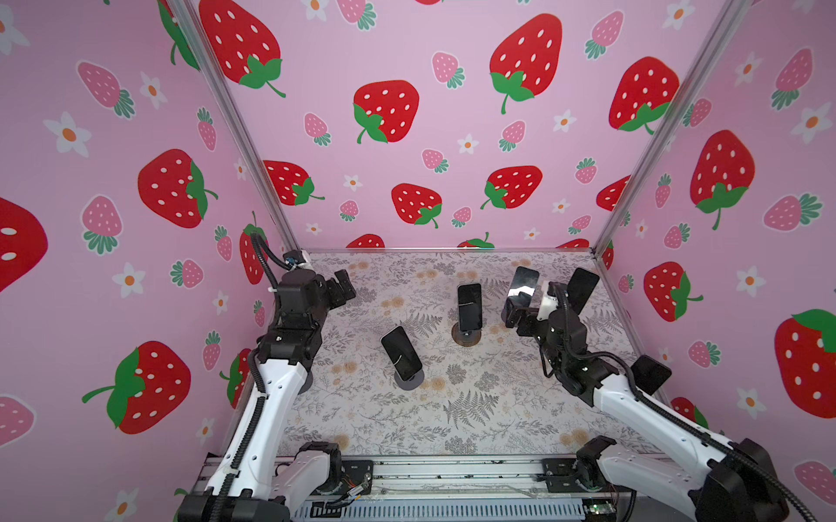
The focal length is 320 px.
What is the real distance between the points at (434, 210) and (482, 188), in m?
0.184
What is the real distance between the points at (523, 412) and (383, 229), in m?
0.773
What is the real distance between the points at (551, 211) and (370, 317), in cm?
73.9
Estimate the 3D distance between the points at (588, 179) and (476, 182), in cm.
36.5
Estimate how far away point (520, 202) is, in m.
1.111
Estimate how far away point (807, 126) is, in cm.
56.4
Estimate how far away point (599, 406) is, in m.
0.564
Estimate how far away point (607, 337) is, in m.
0.999
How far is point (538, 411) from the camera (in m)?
0.854
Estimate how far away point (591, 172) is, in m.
1.028
